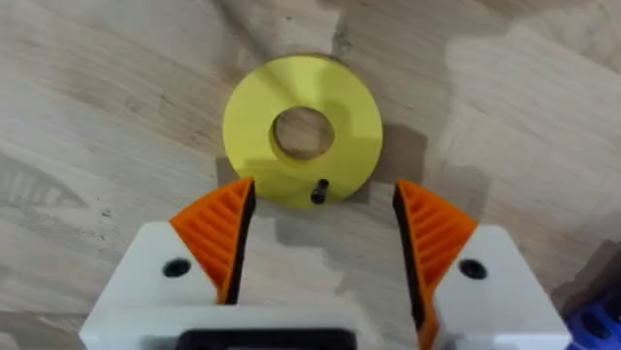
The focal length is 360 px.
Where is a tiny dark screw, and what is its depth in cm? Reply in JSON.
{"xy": [320, 192], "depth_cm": 19.7}
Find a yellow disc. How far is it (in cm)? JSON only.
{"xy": [309, 82], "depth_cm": 18.5}
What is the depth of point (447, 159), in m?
0.216
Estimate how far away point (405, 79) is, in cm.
19.7
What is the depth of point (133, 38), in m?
0.194
